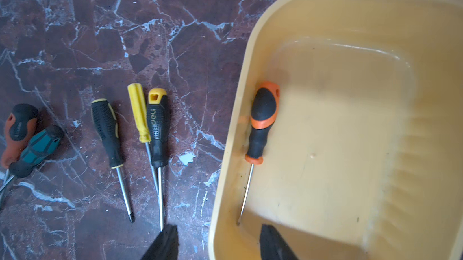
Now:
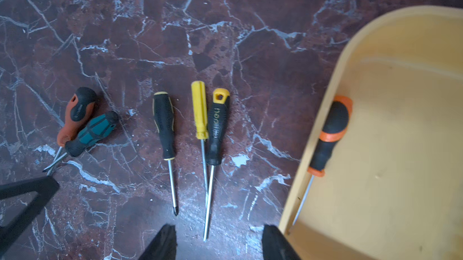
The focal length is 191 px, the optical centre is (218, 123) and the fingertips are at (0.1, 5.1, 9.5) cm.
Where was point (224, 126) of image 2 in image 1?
[164, 126]
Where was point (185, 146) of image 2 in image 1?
[133, 151]
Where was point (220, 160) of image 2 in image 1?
[165, 161]
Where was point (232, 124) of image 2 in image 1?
[175, 123]
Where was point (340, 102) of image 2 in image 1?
[265, 88]
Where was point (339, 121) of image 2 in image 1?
[267, 107]
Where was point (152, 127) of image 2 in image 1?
[97, 136]
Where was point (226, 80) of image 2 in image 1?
[164, 79]
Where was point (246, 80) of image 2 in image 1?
[183, 77]
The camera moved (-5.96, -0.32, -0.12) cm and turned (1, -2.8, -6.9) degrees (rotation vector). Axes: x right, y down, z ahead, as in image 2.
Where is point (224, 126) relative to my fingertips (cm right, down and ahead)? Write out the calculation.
In image 1: (164, 126)
Lens distortion: small
With the camera's turn undone = (164, 126) rotated by (-1, 2.8, 6.9) degrees = (174, 123)
Shift in x = 174 - 224 = -50 px
Pixels from centre = 174 - 218 = -44 px
Depth = (focal length * move right - pixels from centre * move ahead) / shift = (191 * (-5.96) - (-44) * (-0.12)) / (-50) = (-1138.36 - 5.28) / (-50) = -1143.64 / (-50) = 22.9 cm
Right of the camera = (x - centre x) * depth / focal length = (224 - 218) * 22.9 / 191 = 0.7 cm
Down from the camera = (y - centre y) * depth / focal length = (126 - 123) * 22.9 / 191 = 0.4 cm
From the fingertips = (right, down, depth) - fingertips = (0.7, 0.4, 22.9) - (0.1, 5.1, 9.5) = (0.6, -4.7, 13.4) cm
Between the fingers? no
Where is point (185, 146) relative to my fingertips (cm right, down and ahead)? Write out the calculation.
In image 1: (133, 151)
Lens distortion: small
With the camera's turn undone = (133, 151) rotated by (-1, 2.8, 6.9) degrees = (141, 144)
Shift in x = 141 - 185 = -44 px
Pixels from centre = 141 - 218 = -77 px
Depth = (focal length * move right - pixels from centre * move ahead) / shift = (191 * (-5.96) - (-77) * (-0.12)) / (-44) = (-1138.36 - 9.24) / (-44) = -1147.6 / (-44) = 26.1 cm
Right of the camera = (x - centre x) * depth / focal length = (185 - 218) * 26.1 / 191 = -4.5 cm
Down from the camera = (y - centre y) * depth / focal length = (146 - 123) * 26.1 / 191 = 3.1 cm
From the fingertips = (right, down, depth) - fingertips = (-4.5, 3.1, 26.1) - (0.1, 5.1, 9.5) = (-4.6, -2.0, 16.6) cm
Between the fingers? no
